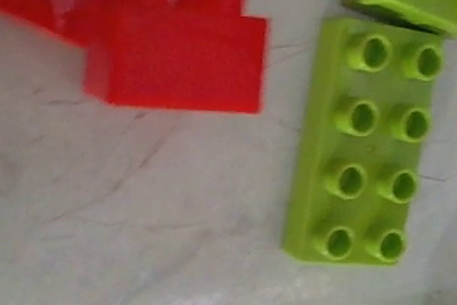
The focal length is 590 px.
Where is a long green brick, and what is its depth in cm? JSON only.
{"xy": [359, 142], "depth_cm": 15.0}
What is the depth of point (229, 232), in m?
0.15
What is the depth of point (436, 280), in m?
0.18
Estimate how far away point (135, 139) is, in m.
0.14
